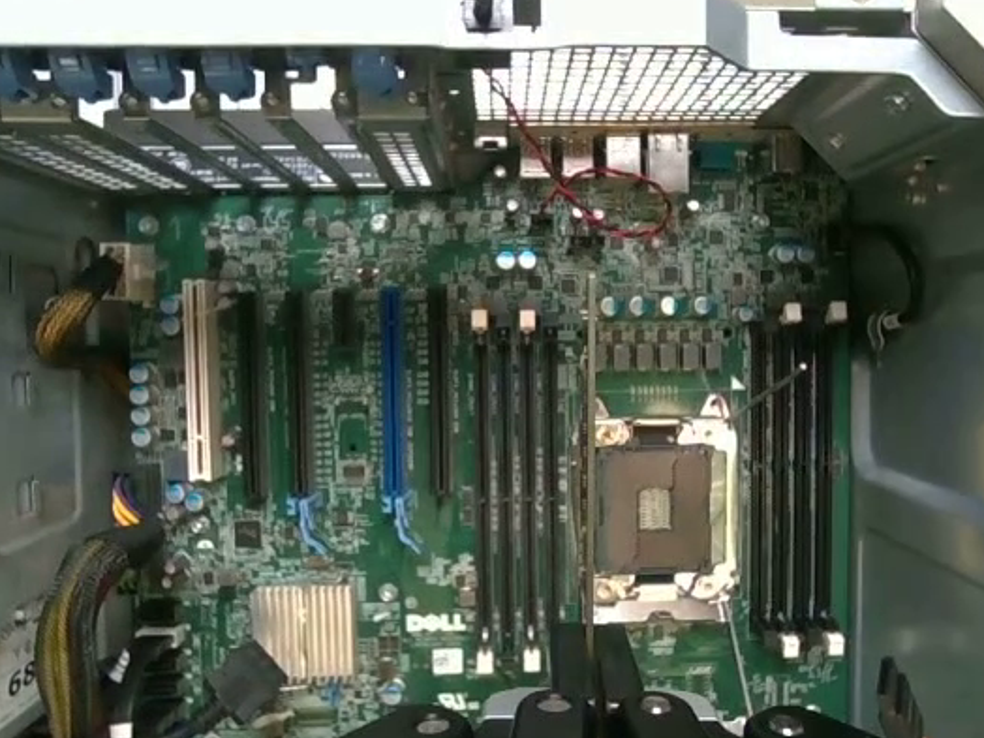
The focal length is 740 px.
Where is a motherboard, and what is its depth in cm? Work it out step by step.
Pixel: (442, 427)
Endpoints: (158, 504), (847, 432)
Apparent size = sqrt((847 - 158)^2 + (504 - 432)^2) = 693 px
Real size: about 31.3 cm
Distance from the camera = focal length * real size / apparent size = 740 * 31.3 / 693 = 33.4 cm
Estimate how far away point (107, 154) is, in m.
0.253
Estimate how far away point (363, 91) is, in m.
0.212
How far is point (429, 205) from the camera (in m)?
0.329
